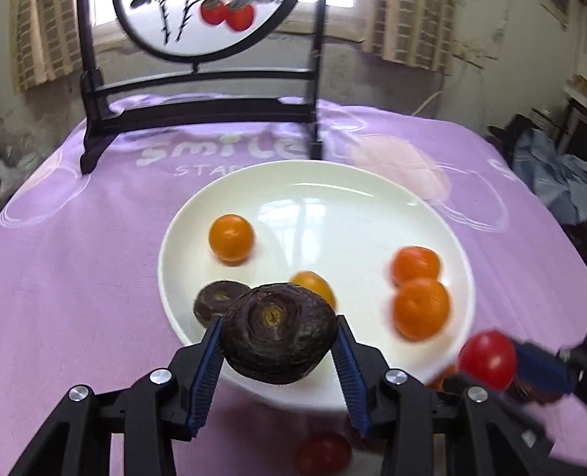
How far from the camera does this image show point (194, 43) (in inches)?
12.01

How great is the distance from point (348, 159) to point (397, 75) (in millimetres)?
811

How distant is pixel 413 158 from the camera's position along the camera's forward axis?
39.5cm

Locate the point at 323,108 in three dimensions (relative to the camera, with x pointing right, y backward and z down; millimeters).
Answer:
(59, -502, -249)

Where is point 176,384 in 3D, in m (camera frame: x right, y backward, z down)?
(-0.034, -0.070, 0.043)

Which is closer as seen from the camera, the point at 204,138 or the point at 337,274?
the point at 337,274

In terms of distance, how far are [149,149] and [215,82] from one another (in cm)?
67.8

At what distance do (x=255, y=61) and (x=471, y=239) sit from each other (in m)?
0.91

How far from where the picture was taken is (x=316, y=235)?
0.862ft

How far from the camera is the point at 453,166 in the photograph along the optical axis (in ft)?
1.32

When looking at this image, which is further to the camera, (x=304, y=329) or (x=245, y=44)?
(x=245, y=44)

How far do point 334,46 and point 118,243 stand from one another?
3.181 feet

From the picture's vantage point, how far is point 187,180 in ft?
1.01

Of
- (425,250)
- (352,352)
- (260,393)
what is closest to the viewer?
(352,352)

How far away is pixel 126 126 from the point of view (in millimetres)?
366

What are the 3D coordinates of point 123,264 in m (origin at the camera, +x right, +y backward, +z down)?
(-0.150, -0.218, 0.022)

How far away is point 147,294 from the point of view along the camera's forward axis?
20.3 cm

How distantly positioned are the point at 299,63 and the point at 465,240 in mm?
882

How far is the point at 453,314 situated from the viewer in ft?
0.62

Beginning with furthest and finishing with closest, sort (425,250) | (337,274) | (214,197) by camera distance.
(214,197), (337,274), (425,250)

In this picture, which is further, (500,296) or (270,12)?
(270,12)

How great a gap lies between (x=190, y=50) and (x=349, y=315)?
0.39 metres

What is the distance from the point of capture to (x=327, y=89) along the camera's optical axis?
962mm
